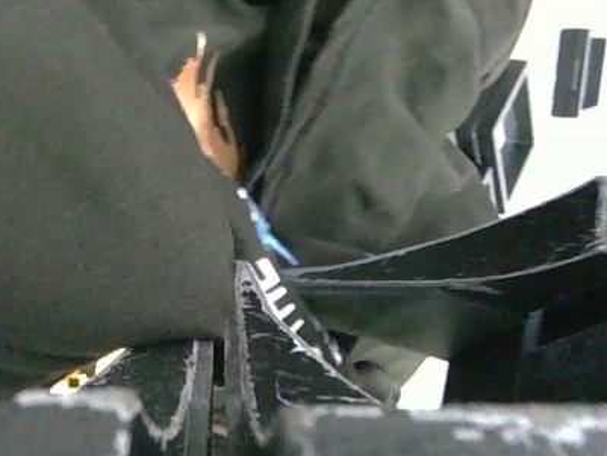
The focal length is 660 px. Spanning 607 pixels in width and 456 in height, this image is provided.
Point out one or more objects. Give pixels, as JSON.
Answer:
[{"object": "brooch", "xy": [206, 111]}]

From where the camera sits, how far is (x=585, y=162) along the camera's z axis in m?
0.665

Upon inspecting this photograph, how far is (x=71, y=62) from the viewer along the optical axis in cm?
11.6

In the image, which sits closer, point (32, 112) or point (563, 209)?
point (32, 112)

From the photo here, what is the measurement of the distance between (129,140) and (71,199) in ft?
0.053

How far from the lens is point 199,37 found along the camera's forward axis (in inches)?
7.49

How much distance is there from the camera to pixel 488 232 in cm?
17.9

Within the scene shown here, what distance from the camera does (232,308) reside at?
0.110m

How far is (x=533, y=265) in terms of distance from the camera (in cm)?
16.5

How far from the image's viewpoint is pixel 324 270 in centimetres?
20.0

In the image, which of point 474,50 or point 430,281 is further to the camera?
point 474,50

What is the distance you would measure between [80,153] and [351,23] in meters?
0.125

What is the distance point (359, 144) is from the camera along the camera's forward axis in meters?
0.243

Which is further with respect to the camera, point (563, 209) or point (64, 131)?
point (563, 209)

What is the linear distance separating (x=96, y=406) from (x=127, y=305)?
81 millimetres

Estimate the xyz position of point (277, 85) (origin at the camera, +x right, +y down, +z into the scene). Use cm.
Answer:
(-0.9, -4.5, 20.6)

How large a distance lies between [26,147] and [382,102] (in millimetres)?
151

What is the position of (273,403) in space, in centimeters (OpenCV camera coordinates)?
(-0.4, 2.0, 7.4)
